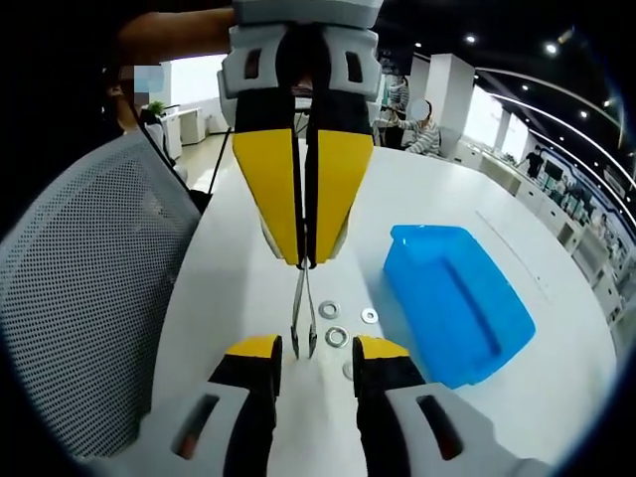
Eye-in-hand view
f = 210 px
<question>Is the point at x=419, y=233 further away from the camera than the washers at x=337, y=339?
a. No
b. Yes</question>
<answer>b.</answer>
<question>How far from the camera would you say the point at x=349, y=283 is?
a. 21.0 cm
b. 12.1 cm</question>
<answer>a.</answer>
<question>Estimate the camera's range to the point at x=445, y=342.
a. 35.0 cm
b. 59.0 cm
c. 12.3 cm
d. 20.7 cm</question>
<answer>c.</answer>
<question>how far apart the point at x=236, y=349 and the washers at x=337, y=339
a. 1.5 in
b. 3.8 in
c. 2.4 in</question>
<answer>b.</answer>
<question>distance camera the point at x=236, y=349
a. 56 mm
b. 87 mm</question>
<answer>b.</answer>
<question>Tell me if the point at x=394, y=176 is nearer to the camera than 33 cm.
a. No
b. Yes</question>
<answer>a.</answer>
